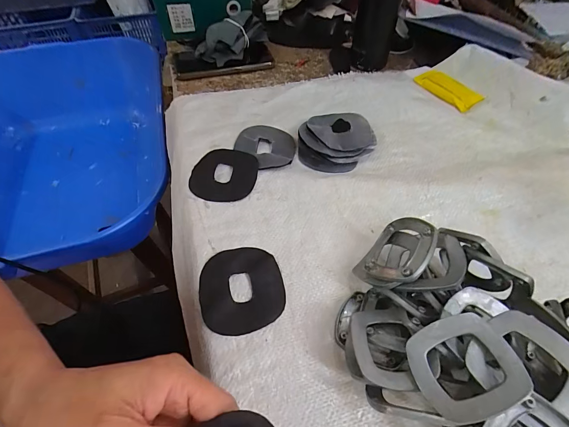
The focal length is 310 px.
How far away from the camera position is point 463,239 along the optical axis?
0.813 ft

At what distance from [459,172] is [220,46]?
40.7 centimetres

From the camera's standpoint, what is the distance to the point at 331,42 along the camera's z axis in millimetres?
631

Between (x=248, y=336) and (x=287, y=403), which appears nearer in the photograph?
(x=287, y=403)

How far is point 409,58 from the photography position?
0.57 metres

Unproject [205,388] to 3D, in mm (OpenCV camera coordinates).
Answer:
(-44, 98, 172)

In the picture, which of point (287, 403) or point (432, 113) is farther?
point (432, 113)

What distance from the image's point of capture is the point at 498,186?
35.0 centimetres

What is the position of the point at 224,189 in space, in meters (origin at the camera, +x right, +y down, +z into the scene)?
(-0.069, -0.028, 0.354)

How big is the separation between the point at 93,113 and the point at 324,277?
0.82 meters

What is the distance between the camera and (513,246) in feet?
1.06

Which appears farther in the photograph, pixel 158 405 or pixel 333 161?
pixel 333 161

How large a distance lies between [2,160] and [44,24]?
1.30 metres

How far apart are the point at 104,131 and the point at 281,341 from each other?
816 mm

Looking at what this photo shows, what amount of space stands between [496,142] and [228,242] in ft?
1.25

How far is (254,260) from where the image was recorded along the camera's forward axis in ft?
1.00

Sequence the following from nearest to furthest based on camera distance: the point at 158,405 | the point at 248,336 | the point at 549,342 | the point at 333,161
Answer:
1. the point at 158,405
2. the point at 549,342
3. the point at 248,336
4. the point at 333,161

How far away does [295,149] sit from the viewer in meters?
0.40

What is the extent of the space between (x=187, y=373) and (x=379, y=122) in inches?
15.74

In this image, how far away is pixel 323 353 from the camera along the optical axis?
25.3 centimetres

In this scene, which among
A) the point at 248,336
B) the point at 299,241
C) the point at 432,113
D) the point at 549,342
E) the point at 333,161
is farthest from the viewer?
the point at 432,113

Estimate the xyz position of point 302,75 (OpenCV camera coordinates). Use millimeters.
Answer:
(31, -234, 522)

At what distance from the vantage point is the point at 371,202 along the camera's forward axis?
34.7 centimetres
